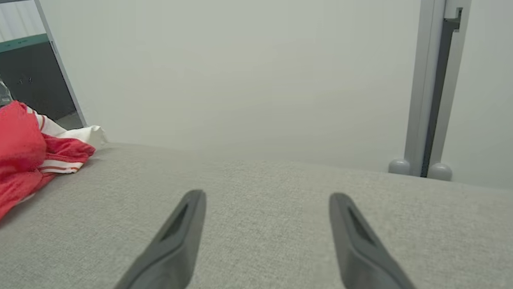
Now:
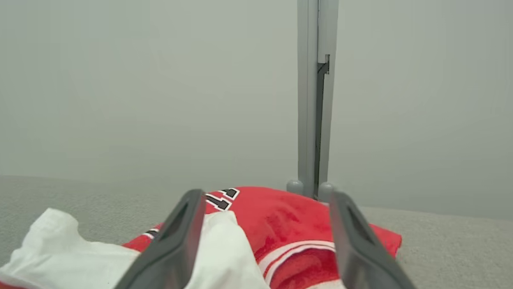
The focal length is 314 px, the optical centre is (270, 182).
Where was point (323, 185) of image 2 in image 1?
[435, 166]
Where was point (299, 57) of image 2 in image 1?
[421, 16]
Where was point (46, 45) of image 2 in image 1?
[147, 16]
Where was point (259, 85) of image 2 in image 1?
[368, 50]
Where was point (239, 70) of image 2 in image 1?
[346, 32]
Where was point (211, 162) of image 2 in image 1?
[305, 136]
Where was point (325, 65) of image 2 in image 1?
[454, 21]
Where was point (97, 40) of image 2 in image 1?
[196, 8]
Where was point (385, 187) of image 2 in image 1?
out of view
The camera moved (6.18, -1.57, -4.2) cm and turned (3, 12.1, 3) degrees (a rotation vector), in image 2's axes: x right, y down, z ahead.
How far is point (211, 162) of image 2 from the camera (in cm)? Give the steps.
Match in image 1: (305, 136)
Lens distortion: small
Corrected for the turn = (305, 136) rotated by (-3, -12.1, -3) degrees = (236, 153)
Shift in x = 236 - 211 = 25 px
Pixels from centre = 236 - 270 = -34 px
Depth = (focal length · move right - pixels from centre · move ahead) / shift = (314 · 6.18 - (-34) · (-4.2)) / 25 = (1940.52 - 142.8) / 25 = 1797.72 / 25 = 71.9 cm
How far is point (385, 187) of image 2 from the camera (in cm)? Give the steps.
Match in image 1: out of view, so can't triangulate
Estimated depth ≈ 63.1 cm
